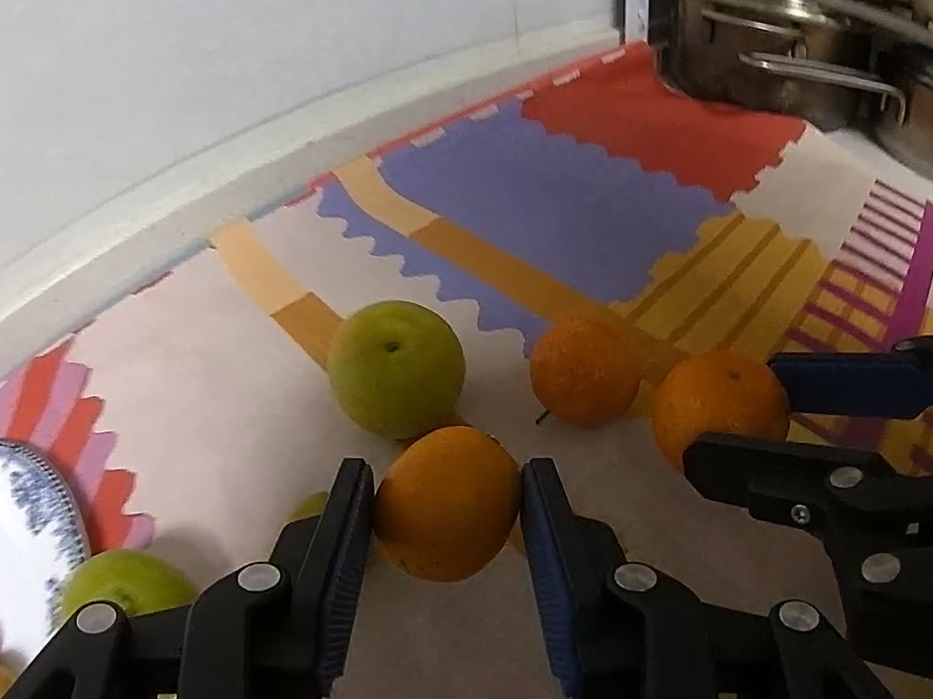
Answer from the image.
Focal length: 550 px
Is the green apple down or up from the blue-rimmed plate at pixel (32, 476) as it appears in the image?
Answer: up
Hey, can you tell me if the green apple is narrower than 3 inches?
Answer: Yes.
Across the image, toward the blue-rimmed plate at pixel (32, 476), which way does the green apple need to go? Left or right?
Answer: left
Is the orange at pixel (448, 502) found to the left or right of the blue-rimmed plate at pixel (32, 476) in this wrist-cam image?
Answer: right
